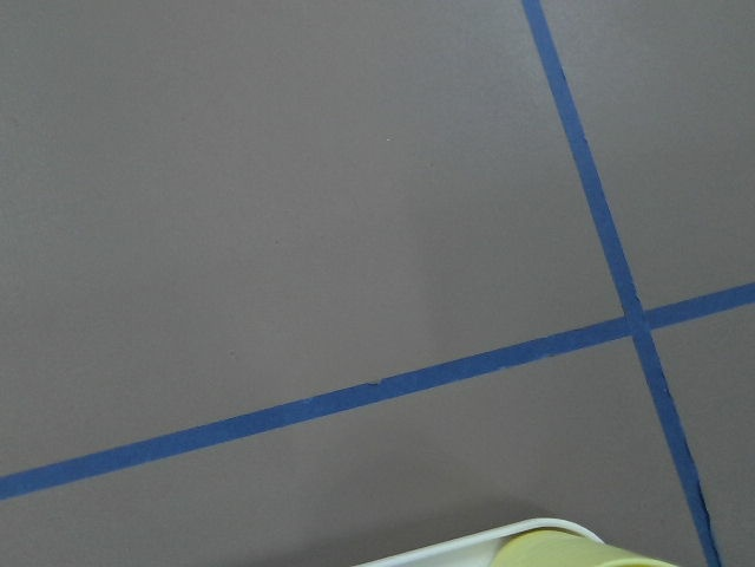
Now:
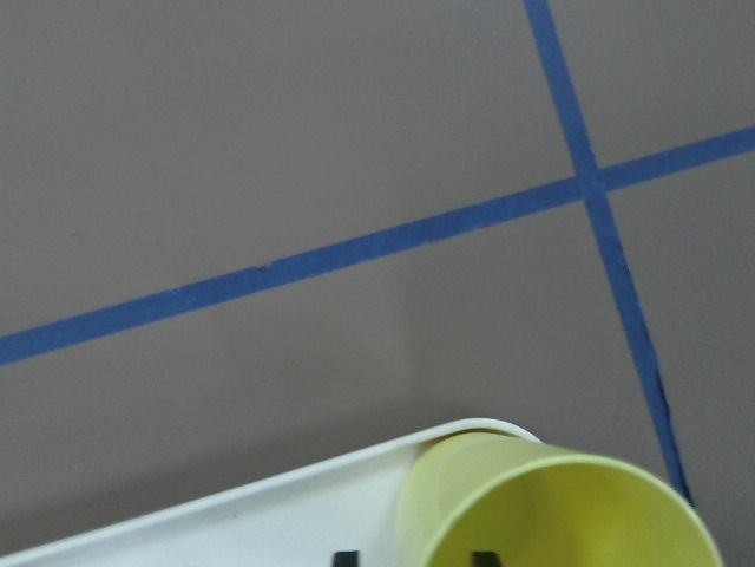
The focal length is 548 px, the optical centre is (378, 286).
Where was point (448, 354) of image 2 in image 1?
[522, 461]
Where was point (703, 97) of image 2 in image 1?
[728, 254]
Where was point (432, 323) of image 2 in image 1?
[509, 434]
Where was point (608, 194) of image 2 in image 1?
[652, 331]
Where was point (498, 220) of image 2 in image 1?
[562, 351]
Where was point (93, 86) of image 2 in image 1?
[253, 241]
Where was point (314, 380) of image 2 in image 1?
[413, 478]
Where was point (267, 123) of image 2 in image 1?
[381, 271]
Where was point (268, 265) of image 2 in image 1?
[379, 382]
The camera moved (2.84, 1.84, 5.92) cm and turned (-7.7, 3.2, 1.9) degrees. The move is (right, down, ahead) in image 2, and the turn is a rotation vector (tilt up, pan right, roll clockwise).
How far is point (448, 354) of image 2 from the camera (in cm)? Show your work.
In image 1: (522, 461)
Lens distortion: small
Corrected for the turn = (522, 461) rotated by (7.7, -3.2, -1.9) degrees = (490, 377)
Shift in x = 490 - 448 = 42 px
Pixels from centre = 490 - 378 = 112 px
Depth = (focal length × move right - pixels from centre × move ahead) / shift = (548 × 2.84 - 112 × 5.92) / 42 = (1556.32 - 663.04) / 42 = 893.28 / 42 = 21.3 cm
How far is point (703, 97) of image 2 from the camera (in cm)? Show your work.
In image 1: (728, 254)
Lens distortion: small
Corrected for the turn = (728, 254) rotated by (7.7, -3.2, -1.9) degrees = (690, 170)
Shift in y = 170 - 97 = 73 px
Pixels from centre = 170 - 286 = -116 px
Depth = (focal length × move down - pixels from centre × move ahead) / shift = (548 × 1.84 - (-116) × 5.92) / 73 = (1008.32 - (-686.72)) / 73 = 1695.04 / 73 = 23.2 cm
